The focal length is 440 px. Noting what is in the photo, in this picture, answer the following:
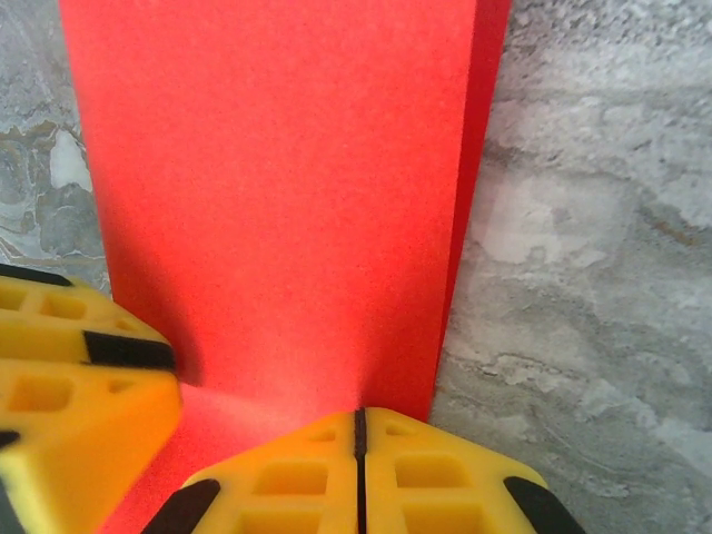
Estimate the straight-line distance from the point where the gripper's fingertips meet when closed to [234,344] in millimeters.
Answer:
39

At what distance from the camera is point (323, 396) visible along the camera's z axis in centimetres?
10.0

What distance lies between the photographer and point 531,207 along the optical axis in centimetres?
7.2

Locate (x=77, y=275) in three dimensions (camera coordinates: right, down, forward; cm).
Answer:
(-9.0, 0.3, 13.8)

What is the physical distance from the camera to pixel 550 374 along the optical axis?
0.07 metres

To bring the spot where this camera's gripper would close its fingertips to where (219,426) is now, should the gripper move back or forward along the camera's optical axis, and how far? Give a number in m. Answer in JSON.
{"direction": "forward", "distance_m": 0.026}

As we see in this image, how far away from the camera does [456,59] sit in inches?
2.82

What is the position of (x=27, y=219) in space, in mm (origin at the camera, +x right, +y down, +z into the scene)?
(-113, -16, 147)

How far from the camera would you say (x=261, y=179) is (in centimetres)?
9.4

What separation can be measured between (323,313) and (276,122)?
1.62 inches

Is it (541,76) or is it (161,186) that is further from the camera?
(161,186)

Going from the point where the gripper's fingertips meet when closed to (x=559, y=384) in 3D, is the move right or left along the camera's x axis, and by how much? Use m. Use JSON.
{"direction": "right", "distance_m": 0.034}

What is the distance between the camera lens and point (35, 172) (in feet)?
0.46

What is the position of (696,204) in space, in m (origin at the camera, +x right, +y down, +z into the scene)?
(0.048, -0.009, 0.061)

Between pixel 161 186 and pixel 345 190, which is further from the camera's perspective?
pixel 161 186

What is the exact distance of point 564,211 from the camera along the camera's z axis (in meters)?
0.07

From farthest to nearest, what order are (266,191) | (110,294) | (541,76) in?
(110,294), (266,191), (541,76)

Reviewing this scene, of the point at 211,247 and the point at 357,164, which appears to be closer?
the point at 357,164

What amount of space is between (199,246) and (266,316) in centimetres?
2.4

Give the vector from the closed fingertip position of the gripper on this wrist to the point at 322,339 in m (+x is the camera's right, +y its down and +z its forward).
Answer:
(-0.009, -0.019, 0.003)

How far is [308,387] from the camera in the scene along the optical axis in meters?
0.10

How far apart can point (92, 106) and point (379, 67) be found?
0.08 meters

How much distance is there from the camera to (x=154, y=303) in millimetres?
118

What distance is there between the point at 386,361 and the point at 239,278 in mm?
40

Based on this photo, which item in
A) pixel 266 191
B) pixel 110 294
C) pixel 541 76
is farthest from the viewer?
pixel 110 294

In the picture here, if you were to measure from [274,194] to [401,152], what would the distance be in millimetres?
30

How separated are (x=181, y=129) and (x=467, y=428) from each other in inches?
3.56
